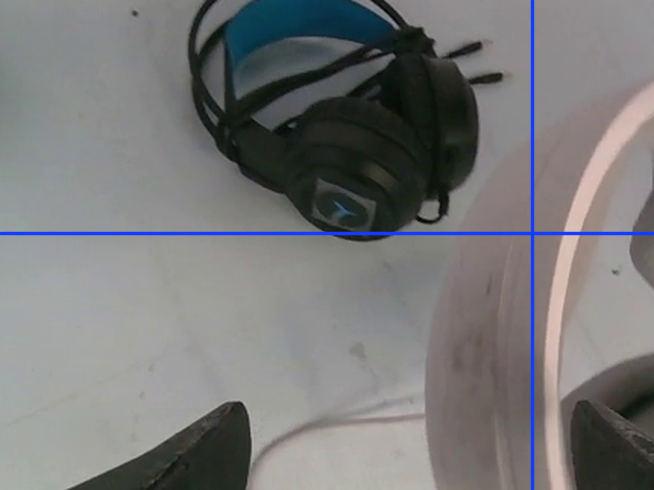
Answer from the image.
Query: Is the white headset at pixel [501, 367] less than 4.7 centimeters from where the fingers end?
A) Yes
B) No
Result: A) Yes
